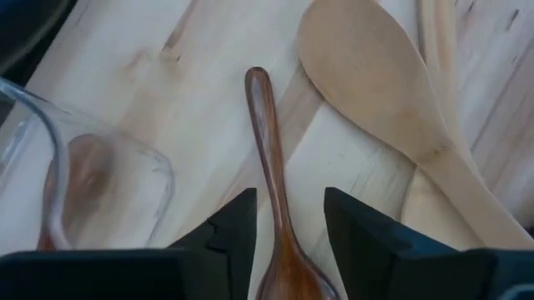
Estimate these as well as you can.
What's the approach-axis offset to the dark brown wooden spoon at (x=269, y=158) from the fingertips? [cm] 7.2 centimetres or so.
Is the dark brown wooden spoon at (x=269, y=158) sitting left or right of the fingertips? Left!
